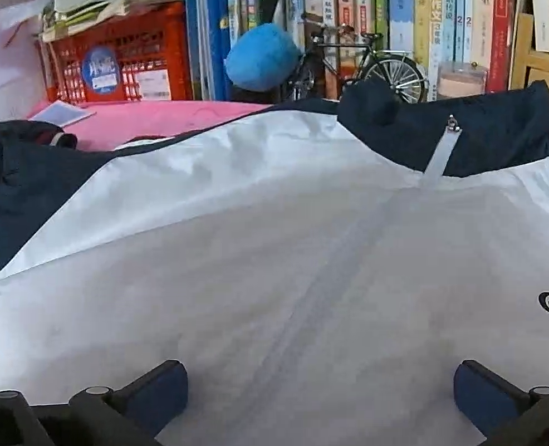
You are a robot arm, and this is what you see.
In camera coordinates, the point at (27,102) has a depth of 619 mm.
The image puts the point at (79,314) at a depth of 171 mm.
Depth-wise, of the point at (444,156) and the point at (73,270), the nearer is the point at (73,270).
